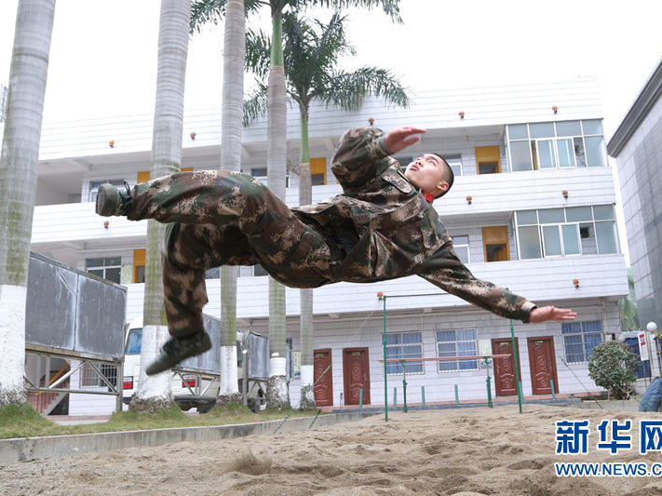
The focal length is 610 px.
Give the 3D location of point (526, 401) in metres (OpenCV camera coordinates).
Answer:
(6.52, 5.13, 20.40)

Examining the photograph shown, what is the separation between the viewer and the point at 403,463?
4.53 metres

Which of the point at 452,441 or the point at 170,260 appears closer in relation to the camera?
the point at 170,260

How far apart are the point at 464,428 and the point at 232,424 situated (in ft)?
11.8

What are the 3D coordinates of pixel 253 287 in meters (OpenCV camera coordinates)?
(-3.20, 1.62, 25.24)

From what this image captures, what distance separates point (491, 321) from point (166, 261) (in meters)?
23.1

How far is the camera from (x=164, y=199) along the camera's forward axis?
3.34 meters

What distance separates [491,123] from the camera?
85.1 ft

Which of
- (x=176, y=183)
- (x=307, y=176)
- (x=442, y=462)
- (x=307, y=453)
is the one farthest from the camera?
(x=307, y=176)

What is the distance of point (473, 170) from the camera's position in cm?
2718

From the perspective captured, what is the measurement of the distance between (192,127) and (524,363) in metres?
17.5

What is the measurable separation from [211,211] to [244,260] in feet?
2.55

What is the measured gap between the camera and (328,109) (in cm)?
2656

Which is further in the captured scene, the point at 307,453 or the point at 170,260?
the point at 307,453

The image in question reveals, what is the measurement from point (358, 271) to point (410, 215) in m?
0.55

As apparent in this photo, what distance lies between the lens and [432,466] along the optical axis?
4268mm

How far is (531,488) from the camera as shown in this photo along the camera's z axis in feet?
10.6

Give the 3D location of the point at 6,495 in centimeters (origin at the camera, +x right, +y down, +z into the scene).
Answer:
(-191, 146, 359)

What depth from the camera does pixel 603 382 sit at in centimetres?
1814

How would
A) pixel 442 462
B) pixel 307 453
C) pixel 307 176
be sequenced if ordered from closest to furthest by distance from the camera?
pixel 442 462 → pixel 307 453 → pixel 307 176

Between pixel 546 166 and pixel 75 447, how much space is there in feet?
77.5

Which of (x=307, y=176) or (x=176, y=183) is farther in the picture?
(x=307, y=176)

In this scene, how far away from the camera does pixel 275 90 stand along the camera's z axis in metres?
18.2
